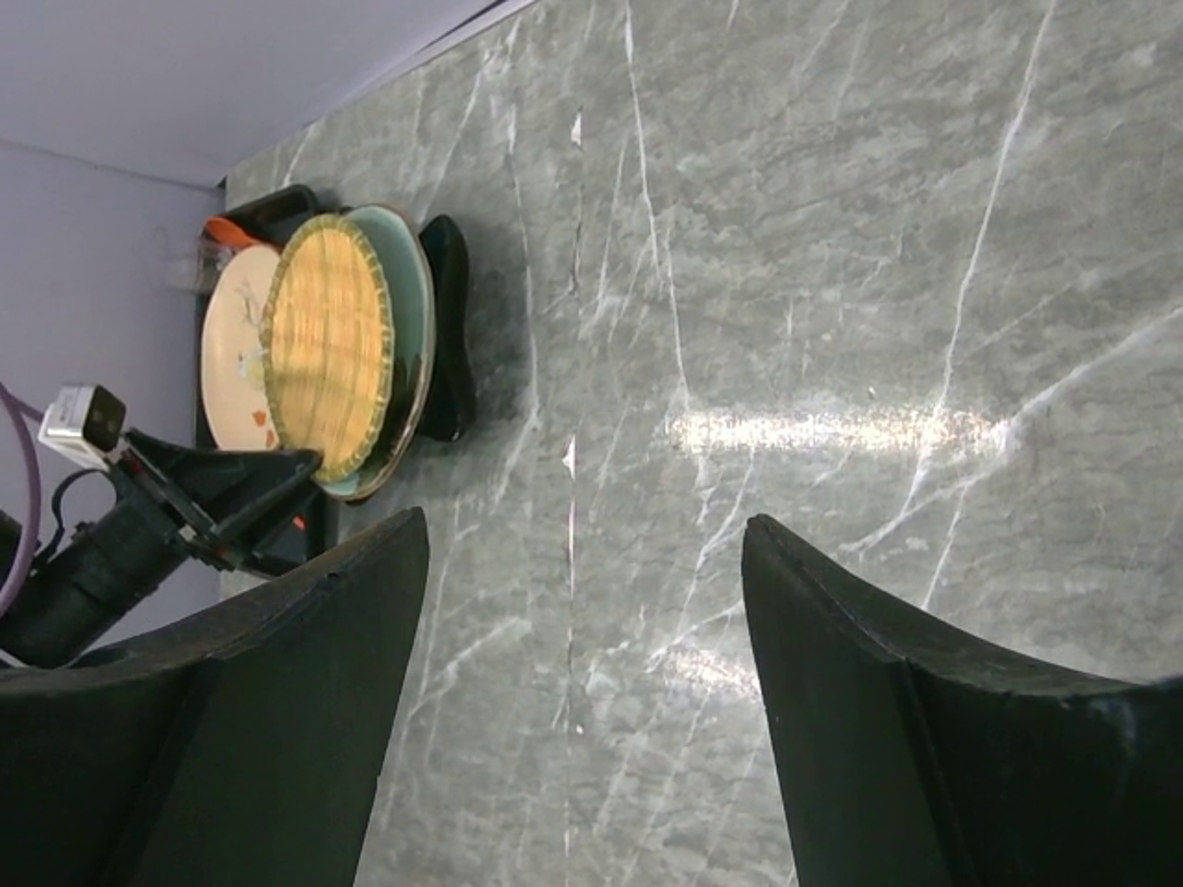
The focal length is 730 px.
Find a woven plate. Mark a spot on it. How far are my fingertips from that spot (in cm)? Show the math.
Where the fingertips would meet: pixel (579, 529), depth ≈ 14.9 cm
Woven plate: pixel (326, 337), depth ≈ 50.6 cm
Ahead = object depth − fingertip depth = 50.6 − 14.9 = 35.7 cm
Right of the fingertips ≈ -19.0 cm
Down from the fingertips ≈ -9.0 cm
Distance = √(ahead² + right² + down²) = √(35.7² + (-19.0)² + (-9.0)²) = 41.4 cm
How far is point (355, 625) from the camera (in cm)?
10.8
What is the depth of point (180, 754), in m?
0.07
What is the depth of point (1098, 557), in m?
0.27
